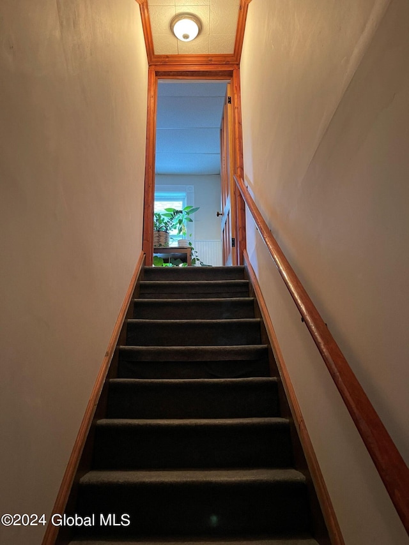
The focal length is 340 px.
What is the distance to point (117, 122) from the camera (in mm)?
2074

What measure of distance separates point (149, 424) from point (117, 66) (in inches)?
82.1

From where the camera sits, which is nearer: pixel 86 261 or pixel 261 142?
pixel 86 261

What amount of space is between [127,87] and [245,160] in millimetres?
1190

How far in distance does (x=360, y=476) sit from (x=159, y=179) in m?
6.13

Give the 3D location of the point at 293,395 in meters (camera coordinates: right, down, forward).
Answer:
(0.39, 0.54, 1.46)

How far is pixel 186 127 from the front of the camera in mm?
5125

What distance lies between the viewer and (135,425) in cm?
144

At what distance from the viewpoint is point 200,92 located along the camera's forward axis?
4.38 meters

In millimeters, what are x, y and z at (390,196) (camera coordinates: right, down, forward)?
(424, -174, 764)

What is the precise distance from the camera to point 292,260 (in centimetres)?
151

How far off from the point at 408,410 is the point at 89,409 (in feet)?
3.84

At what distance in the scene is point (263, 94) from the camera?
230 cm

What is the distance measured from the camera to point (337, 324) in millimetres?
1047

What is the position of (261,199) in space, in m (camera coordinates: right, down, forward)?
(0.39, -0.50, 2.29)

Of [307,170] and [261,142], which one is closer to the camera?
[307,170]

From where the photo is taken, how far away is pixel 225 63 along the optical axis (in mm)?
3623

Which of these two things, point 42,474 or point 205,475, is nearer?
point 42,474

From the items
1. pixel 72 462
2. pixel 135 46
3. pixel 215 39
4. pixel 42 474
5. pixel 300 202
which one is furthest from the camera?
pixel 215 39

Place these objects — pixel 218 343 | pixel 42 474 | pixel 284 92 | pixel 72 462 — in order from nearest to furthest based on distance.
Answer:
pixel 42 474
pixel 72 462
pixel 284 92
pixel 218 343

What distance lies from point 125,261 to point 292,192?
1219 mm

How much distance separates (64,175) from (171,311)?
131cm

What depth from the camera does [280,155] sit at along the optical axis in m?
1.78
